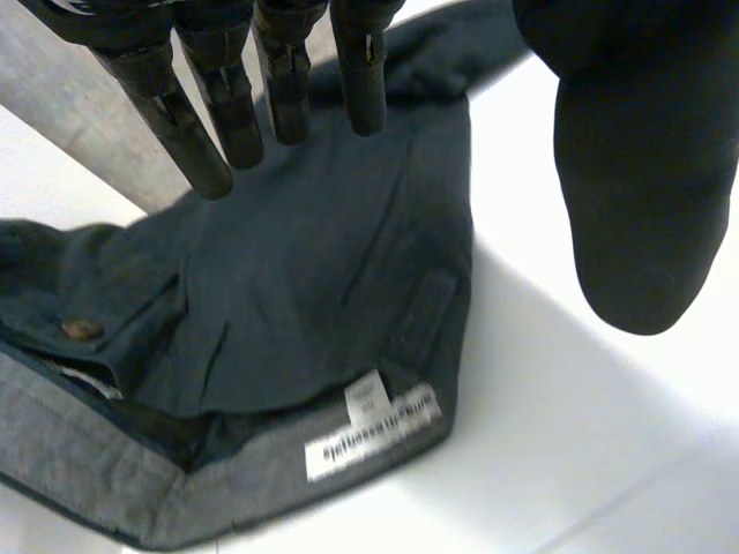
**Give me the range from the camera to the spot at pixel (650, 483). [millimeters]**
About 183 millimeters.

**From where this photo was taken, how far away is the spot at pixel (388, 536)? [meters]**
About 0.216 meters.

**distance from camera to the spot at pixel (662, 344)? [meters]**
About 0.206 meters.

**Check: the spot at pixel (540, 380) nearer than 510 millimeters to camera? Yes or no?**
Yes.

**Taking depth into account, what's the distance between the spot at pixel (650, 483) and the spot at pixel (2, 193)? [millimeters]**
About 694 millimeters.

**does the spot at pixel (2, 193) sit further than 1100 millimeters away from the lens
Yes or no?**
No.

